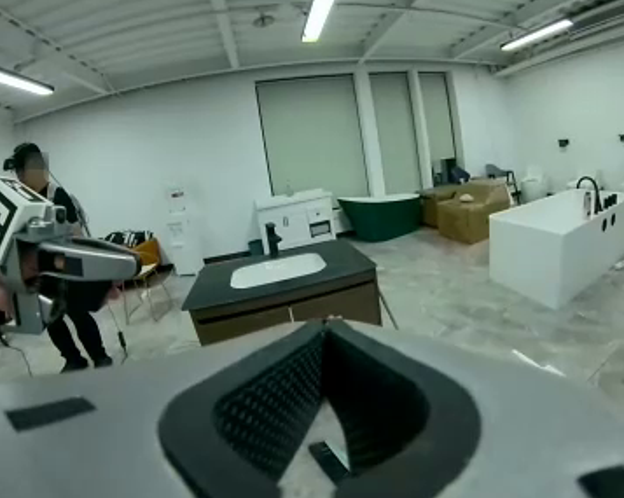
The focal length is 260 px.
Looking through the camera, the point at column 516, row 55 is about 3.44 m away.
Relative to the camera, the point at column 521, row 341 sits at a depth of 1.42 m.
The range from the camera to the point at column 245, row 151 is 3.71 m.
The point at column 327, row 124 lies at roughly 3.89 m from the camera.
